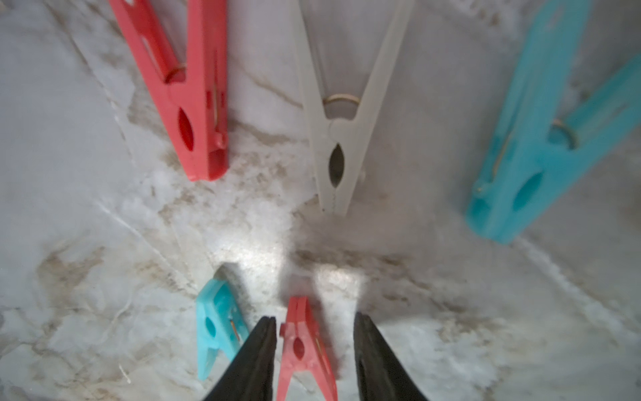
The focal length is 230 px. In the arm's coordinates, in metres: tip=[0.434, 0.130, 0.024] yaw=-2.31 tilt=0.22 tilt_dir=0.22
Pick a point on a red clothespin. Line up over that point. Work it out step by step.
Red clothespin: pixel (304, 350)
Spot straight below the gripper: (317, 327)
Gap right in the image ≈ -0.005 m
Gap up in the image ≈ -0.012 m
Image right, in the arm's axes = (cos(yaw), sin(yaw)) = (cos(-2.31), sin(-2.31)) = (-0.674, -0.739)
Image up, in the arm's axes = (-sin(yaw), cos(yaw)) = (0.739, -0.674)
Move = gap right × image right + gap up × image up = -0.005 × (-0.674, -0.739) + (-0.012) × (0.739, -0.674) = (-0.005, 0.012) m
New position = tip + move = (0.434, 0.130) + (-0.005, 0.012) = (0.429, 0.142) m
Distance to move = √((-0.005)² + 0.012²) = 0.013 m
Lined up before the move (within 0.02 m)? 0.013 < 0.02, so yes
